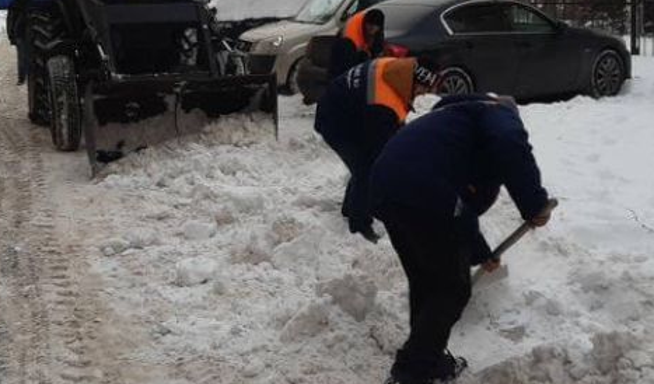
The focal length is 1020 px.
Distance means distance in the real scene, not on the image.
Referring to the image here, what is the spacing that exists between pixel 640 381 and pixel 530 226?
76 centimetres

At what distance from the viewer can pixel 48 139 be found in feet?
38.8

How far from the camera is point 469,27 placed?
1201 centimetres

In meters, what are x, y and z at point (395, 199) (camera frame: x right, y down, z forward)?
(0.27, 0.03, 4.11)

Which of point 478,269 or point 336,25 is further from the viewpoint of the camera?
point 336,25

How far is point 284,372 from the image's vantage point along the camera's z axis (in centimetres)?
480

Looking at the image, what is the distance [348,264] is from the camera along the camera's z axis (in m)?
6.14

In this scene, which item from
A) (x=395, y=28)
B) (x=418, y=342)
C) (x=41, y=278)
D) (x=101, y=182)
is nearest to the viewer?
(x=418, y=342)

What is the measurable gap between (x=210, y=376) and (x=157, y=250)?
7.12ft

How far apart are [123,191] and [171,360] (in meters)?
3.90

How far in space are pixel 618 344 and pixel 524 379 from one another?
0.42m

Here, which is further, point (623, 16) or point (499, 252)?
point (623, 16)

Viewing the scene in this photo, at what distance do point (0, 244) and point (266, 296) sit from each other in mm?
2338

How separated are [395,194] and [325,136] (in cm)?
180

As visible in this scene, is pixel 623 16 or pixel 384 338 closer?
pixel 384 338

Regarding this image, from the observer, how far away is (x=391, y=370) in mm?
4583

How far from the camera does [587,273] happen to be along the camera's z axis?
5353mm

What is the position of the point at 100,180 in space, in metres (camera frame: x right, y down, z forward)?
(-2.04, -0.11, 9.18)

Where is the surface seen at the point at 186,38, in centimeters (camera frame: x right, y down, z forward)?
(-148, -162, 1070)

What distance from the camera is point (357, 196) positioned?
6467mm

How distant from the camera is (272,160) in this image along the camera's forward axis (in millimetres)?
8980

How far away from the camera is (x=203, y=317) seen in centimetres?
556

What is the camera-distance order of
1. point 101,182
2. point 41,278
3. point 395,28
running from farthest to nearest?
point 395,28 → point 101,182 → point 41,278
